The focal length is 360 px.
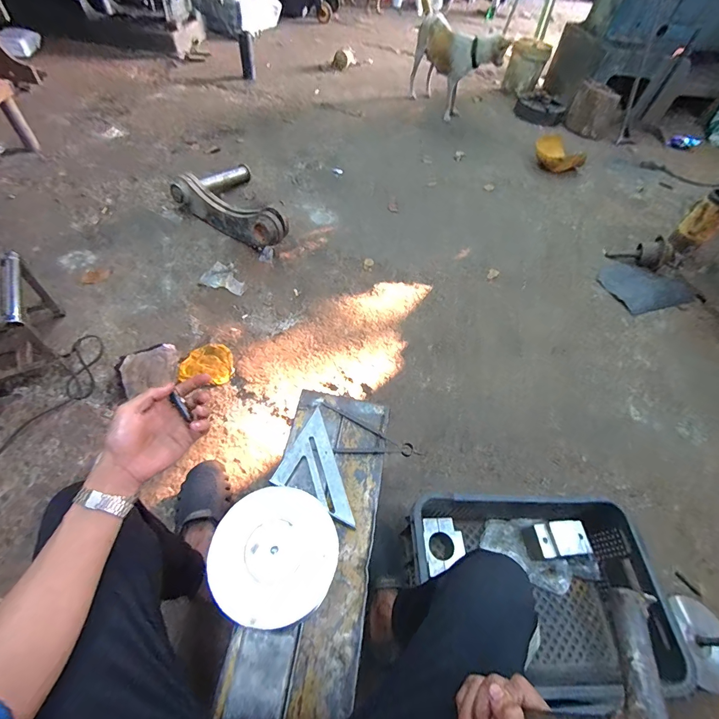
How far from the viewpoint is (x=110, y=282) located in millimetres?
1278

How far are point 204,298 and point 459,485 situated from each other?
1.076m

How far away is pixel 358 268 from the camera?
1.510 m

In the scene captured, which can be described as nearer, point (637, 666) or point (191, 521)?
point (637, 666)

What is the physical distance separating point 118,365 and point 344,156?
158.6 centimetres

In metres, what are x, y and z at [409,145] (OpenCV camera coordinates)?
(0.298, -1.272, 2.161)

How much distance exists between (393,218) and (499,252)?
0.520m

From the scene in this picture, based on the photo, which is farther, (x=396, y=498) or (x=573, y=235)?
(x=573, y=235)

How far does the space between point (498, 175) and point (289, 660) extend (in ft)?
7.585

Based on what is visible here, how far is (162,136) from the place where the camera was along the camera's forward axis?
1.846m

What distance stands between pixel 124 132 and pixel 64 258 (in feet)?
3.619

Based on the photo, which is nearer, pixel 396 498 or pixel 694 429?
pixel 396 498

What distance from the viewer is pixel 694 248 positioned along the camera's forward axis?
1.659 meters

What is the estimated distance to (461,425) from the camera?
1133 millimetres

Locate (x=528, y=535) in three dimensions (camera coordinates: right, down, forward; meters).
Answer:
(0.423, 0.443, 0.915)

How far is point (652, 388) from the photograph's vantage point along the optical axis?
1.286m

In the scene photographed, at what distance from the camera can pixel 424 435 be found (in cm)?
107.5

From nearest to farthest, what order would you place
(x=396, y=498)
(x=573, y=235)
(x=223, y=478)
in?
(x=223, y=478)
(x=396, y=498)
(x=573, y=235)

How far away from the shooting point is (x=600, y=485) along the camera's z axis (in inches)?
41.92

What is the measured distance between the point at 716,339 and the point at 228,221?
2.003 metres

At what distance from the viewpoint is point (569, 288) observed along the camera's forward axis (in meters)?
1.531

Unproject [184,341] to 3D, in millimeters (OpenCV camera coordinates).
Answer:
(-587, -61, 1219)

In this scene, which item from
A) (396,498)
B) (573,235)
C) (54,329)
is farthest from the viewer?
(573,235)
